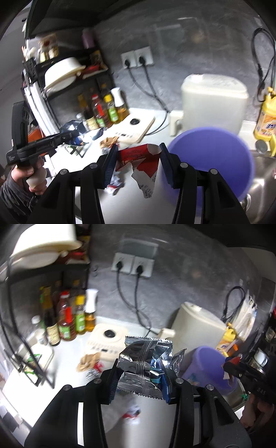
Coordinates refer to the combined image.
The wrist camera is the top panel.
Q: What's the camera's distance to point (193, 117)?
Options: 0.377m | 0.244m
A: 0.244m
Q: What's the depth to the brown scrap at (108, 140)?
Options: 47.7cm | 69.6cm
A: 47.7cm
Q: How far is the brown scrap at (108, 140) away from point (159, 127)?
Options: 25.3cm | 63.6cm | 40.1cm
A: 25.3cm
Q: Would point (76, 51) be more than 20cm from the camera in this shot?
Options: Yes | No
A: Yes
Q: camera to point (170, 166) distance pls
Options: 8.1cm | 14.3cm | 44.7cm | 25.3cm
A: 8.1cm
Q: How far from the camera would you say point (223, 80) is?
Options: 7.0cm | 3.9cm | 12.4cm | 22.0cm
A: 22.0cm
